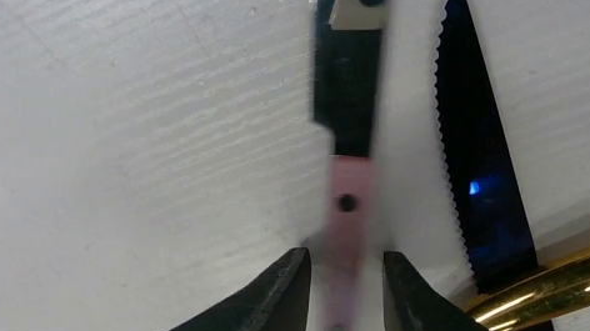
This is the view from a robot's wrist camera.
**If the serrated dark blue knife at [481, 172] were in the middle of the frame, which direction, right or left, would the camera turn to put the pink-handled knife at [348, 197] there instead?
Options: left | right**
left

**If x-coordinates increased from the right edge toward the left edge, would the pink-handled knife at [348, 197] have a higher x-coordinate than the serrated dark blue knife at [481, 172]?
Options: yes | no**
yes

